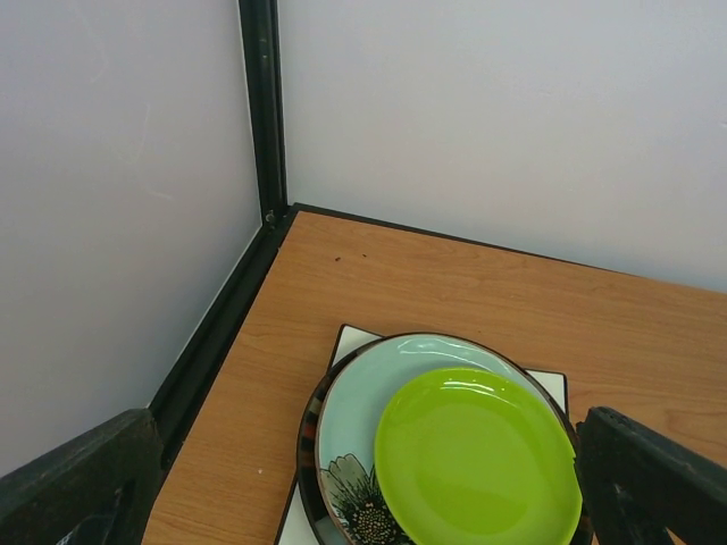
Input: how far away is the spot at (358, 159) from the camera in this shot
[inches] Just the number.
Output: 21.6
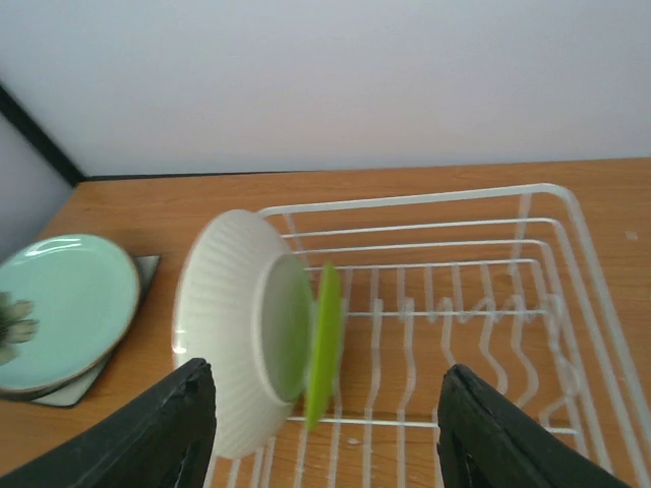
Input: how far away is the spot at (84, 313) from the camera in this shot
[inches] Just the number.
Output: 20.6
